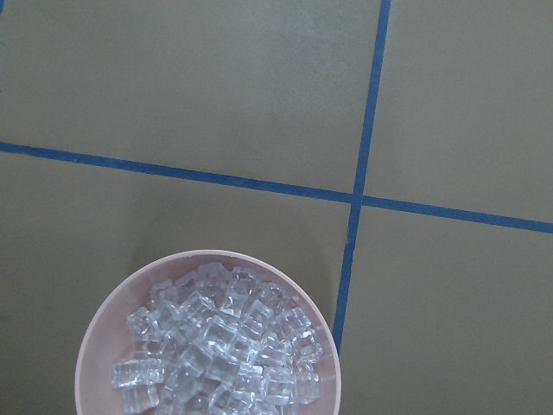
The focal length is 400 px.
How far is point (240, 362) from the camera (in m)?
0.341
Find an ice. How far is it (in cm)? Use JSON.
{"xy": [139, 398], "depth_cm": 34.3}
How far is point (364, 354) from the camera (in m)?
0.396
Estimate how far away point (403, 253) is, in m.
0.401
